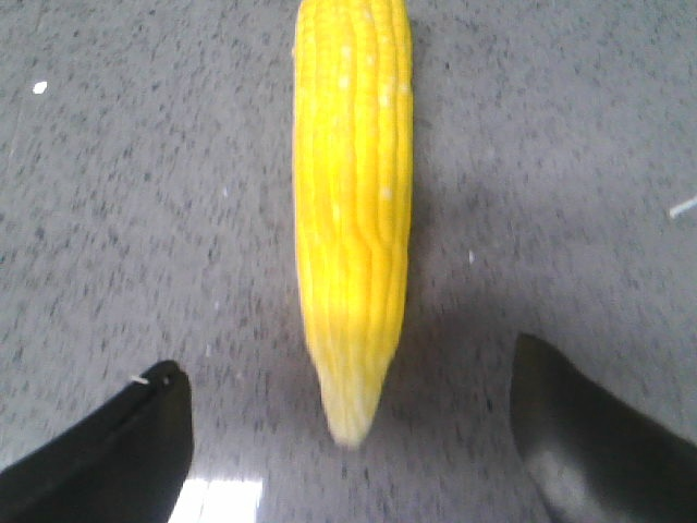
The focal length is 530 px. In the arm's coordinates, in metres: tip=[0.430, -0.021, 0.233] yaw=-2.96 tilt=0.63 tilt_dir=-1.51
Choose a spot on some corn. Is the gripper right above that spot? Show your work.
Corn: at (352, 133)
Spot straight below the gripper: (338, 396)
Offset right in the picture ≈ 0.006 m
Offset up in the picture ≈ 0.095 m
Picture right, in the arm's axes = (cos(yaw), sin(yaw)) = (cos(-2.96), sin(-2.96)) = (-0.984, -0.181)
Picture up, in the arm's axes = (-sin(yaw), cos(yaw)) = (0.181, -0.984)
Move = offset right × picture right + offset up × picture up = 0.006 × (-0.984, -0.181) + 0.095 × (0.181, -0.984) = (0.011, -0.095) m
New position = tip + move = (0.430, -0.021) + (0.011, -0.095) = (0.441, -0.116) m
Length of the move = √(0.011² + (-0.095)²) = 0.096 m
Lined up (within 0.02 m)? 0.096 ≥ 0.02, so no
